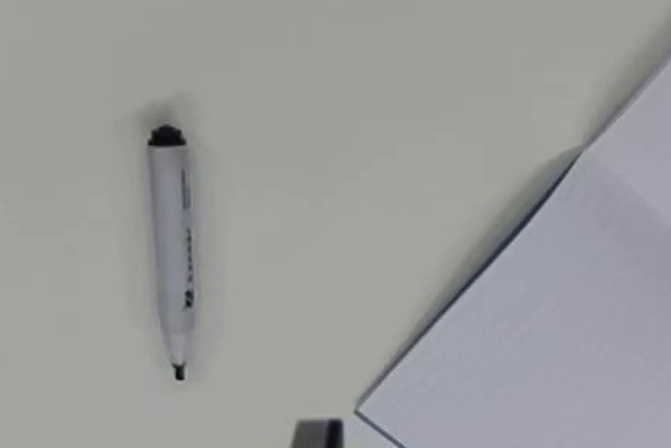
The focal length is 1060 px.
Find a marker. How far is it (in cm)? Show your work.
Position in the image: (168, 142)
Endpoints: (166, 125), (181, 380)
Apparent size = sqrt((181 - 166)**2 + (380 - 125)**2) = 255 px
True size ~ 12.1 cm
Depth = focal length * true size / apparent size = 1060 * 12.1 / 255 = 50.3 cm
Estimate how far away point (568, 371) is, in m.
0.54
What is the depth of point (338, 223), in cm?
50.5
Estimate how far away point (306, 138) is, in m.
0.49
